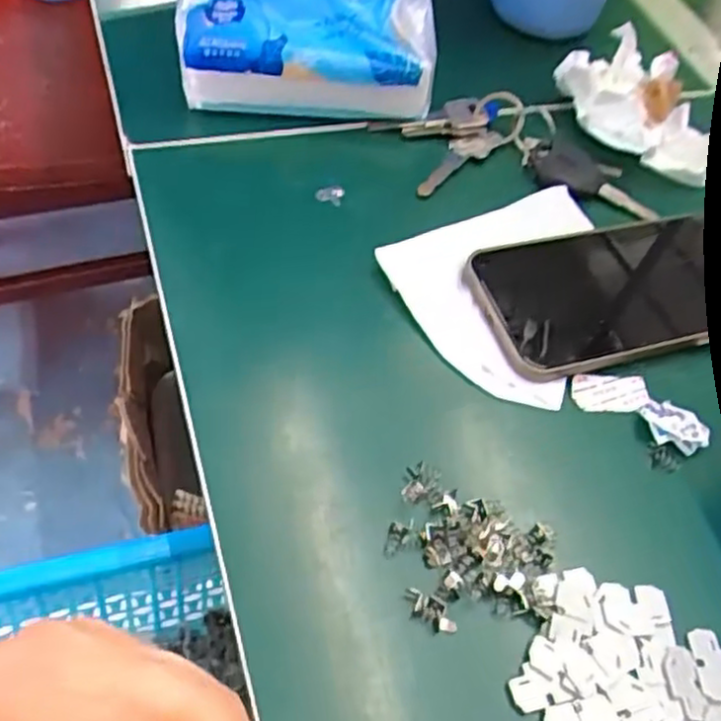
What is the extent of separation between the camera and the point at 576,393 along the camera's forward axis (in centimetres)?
35.0

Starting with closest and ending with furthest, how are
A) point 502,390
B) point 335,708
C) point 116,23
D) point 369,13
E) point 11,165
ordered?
point 335,708 < point 502,390 < point 369,13 < point 116,23 < point 11,165

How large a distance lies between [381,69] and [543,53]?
0.200 m

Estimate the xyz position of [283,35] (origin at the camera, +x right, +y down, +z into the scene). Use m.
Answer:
(-0.041, -0.176, 0.401)

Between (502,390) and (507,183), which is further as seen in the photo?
(507,183)

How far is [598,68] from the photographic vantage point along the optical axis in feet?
1.510

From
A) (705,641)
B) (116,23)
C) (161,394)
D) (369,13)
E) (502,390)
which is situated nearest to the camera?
(705,641)

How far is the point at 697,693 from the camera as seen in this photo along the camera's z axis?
275 millimetres

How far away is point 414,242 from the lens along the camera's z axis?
38.2cm

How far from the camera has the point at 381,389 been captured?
0.352m

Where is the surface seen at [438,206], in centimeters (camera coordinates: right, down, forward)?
(4.3, -8.5, 41.4)

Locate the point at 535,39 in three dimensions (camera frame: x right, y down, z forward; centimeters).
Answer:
(12.9, -23.6, 54.7)

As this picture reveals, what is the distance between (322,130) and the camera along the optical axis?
0.436 m

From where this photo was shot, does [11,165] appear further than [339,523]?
Yes

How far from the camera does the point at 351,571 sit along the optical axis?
0.940ft

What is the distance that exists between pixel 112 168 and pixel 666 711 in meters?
0.712

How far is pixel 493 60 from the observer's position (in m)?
0.565

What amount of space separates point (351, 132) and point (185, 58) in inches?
3.95

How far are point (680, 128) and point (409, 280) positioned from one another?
24.0 cm

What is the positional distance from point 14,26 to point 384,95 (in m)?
0.677

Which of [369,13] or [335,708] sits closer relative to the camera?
[335,708]

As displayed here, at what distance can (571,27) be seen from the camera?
53.6 cm

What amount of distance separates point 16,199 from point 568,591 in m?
0.734
